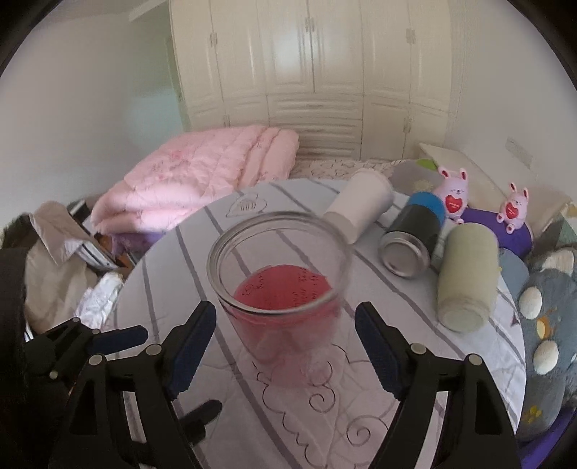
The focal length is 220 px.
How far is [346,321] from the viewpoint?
204mm

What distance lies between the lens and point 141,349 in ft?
0.61

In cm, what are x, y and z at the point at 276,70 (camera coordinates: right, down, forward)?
(-6.7, -140.6, 136.5)

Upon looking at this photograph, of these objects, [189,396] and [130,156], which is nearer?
[189,396]

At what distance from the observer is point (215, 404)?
106 mm

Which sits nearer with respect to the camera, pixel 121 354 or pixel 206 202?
pixel 121 354

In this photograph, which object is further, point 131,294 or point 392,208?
point 392,208

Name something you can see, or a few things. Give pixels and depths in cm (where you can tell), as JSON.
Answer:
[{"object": "white cup", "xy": [361, 206], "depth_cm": 25.4}, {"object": "pale green cup", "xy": [465, 274], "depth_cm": 15.9}, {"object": "plush toy", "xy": [548, 325]}, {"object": "folded pink quilt", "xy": [195, 173], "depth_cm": 86.0}]

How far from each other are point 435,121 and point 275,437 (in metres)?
2.17

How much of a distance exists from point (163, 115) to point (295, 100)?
184.3 cm

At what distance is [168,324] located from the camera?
211 mm

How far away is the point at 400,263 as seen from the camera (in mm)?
221

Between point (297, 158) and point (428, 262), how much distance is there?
6.065 feet

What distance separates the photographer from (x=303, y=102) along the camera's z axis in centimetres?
153.3

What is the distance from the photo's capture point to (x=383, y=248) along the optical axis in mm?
229

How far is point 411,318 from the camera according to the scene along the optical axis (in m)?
0.20

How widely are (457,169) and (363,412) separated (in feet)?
4.67

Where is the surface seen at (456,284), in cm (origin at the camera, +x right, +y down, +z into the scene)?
(16.2, 3.5, 16.3)
